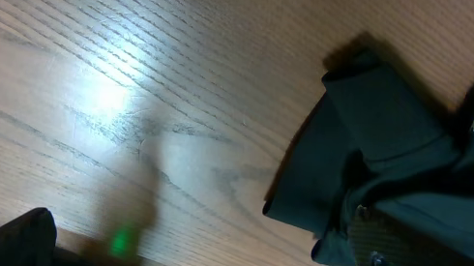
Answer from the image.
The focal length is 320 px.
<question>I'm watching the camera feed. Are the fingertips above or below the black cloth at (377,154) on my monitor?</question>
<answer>below</answer>
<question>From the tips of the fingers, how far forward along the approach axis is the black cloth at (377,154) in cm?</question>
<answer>9.9</answer>
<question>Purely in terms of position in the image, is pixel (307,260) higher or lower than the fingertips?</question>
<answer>lower</answer>
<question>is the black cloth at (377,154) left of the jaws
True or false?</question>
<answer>false</answer>
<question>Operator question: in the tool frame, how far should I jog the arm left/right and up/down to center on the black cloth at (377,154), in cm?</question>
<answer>11.4 right, 4.1 down</answer>
